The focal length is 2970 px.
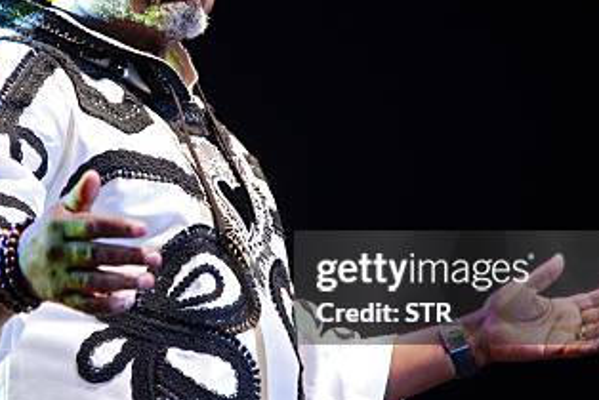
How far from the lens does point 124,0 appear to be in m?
5.93

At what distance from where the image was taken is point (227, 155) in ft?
19.7

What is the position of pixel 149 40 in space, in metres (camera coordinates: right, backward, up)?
(-0.30, -6.02, 0.32)

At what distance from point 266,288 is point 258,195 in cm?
38

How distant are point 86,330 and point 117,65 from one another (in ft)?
2.86

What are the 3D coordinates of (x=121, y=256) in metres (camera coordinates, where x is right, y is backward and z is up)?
(-0.24, -3.95, -0.07)

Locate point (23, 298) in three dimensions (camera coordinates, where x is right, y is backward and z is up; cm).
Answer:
(-39, -423, -14)

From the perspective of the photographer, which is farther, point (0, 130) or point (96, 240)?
point (0, 130)

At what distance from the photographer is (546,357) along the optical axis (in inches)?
247

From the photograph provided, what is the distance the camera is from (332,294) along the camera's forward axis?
709cm

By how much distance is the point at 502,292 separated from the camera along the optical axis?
6.34 metres

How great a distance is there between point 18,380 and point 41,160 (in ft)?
1.31

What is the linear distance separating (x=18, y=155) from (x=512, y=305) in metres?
1.59

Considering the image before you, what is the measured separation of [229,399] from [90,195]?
116 centimetres

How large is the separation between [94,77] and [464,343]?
3.81ft

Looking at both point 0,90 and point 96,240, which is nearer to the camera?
point 96,240

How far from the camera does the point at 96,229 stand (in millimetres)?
3953

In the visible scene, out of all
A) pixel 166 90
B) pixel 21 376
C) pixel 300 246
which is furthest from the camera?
pixel 300 246

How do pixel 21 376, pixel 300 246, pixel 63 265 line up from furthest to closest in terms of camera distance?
pixel 300 246 > pixel 21 376 > pixel 63 265

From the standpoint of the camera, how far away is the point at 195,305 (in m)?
5.25

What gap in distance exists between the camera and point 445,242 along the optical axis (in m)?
12.4

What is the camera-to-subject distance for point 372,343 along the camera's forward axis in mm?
6453
